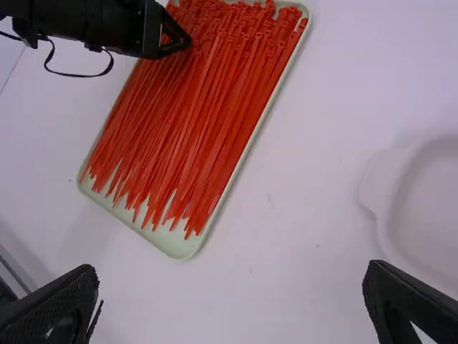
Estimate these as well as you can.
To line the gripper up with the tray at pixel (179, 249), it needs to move 0.066 meters to the left.
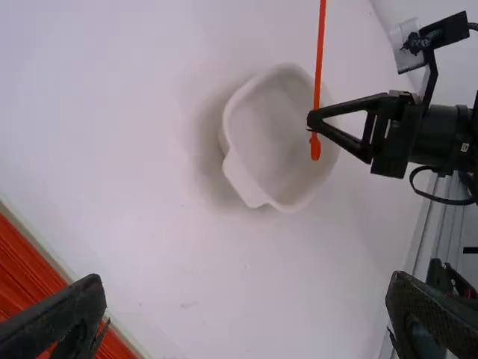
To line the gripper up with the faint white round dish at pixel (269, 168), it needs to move 0.030 meters to the right.
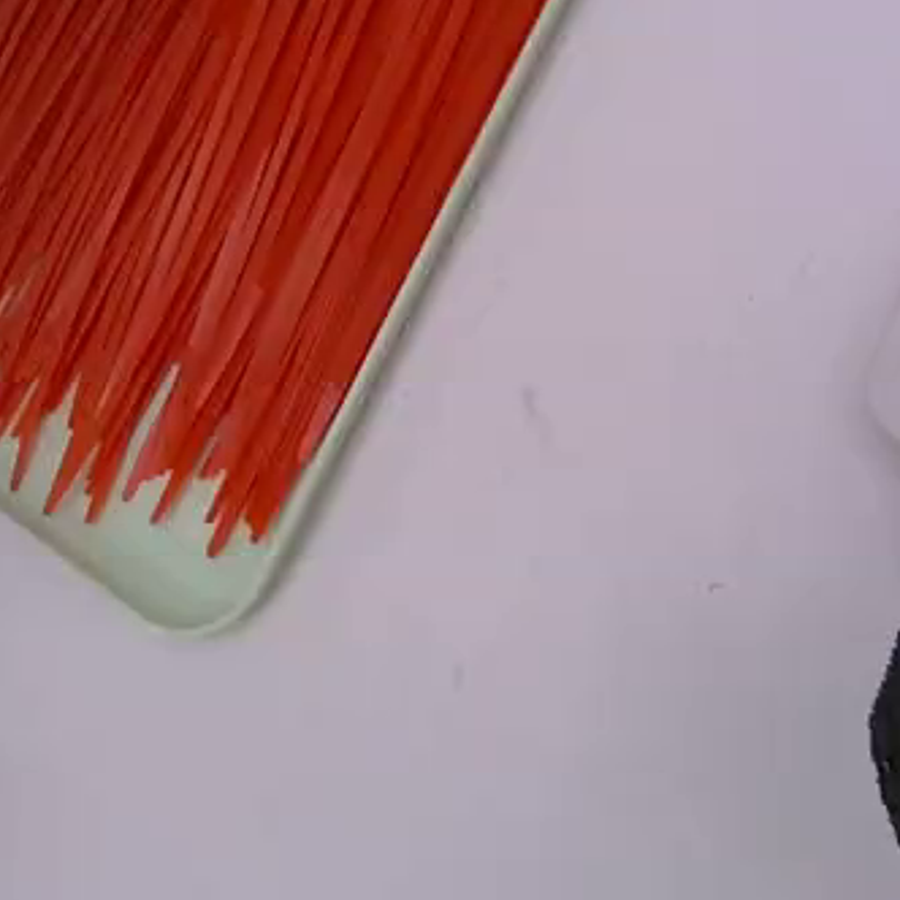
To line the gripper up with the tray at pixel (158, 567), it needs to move 0.074 meters to the left.
